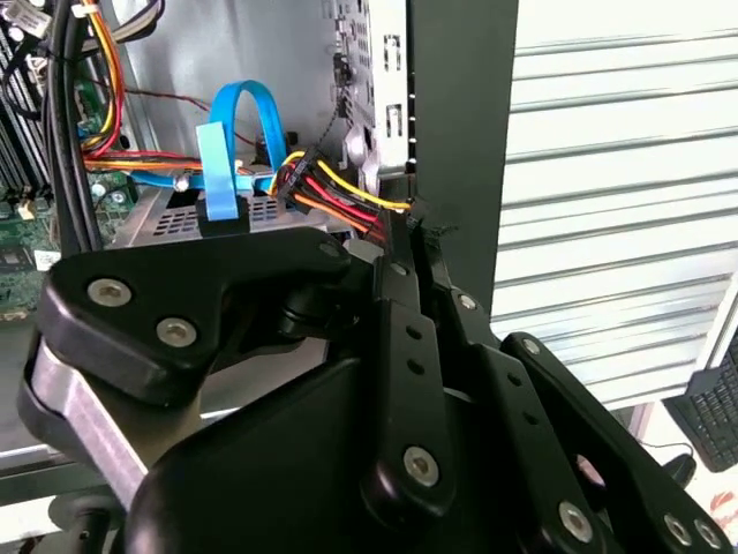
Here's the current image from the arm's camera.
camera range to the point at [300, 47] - 295 mm
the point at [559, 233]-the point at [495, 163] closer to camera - the point at [495, 163]
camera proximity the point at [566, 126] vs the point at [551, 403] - the point at [551, 403]
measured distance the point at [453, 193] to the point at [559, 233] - 275 mm
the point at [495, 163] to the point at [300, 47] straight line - 185 mm
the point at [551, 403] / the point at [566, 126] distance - 318 mm
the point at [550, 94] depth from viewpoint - 345 mm
